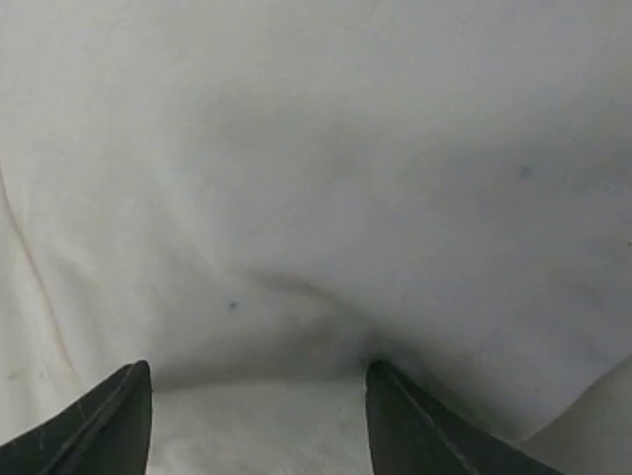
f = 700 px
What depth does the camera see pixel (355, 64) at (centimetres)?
13.2 centimeters
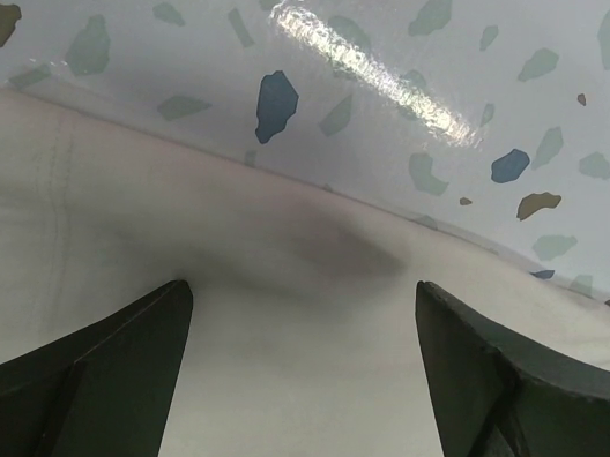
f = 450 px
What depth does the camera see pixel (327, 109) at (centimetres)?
14.0 centimeters
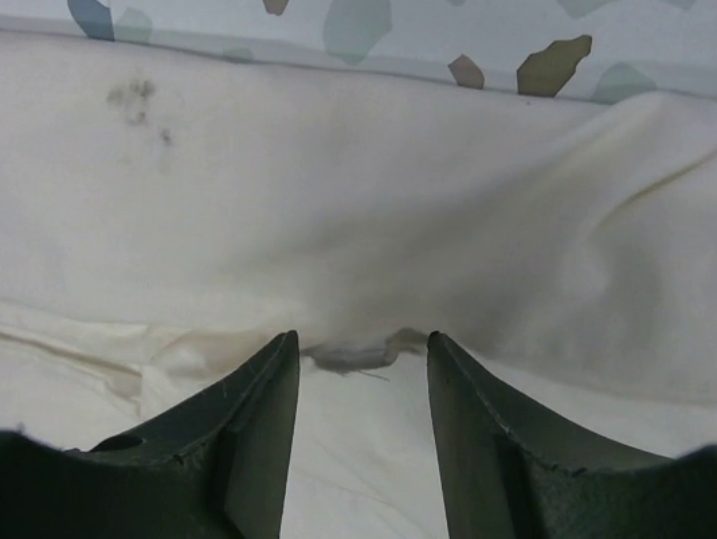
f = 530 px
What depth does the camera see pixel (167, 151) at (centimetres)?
16.1 centimeters
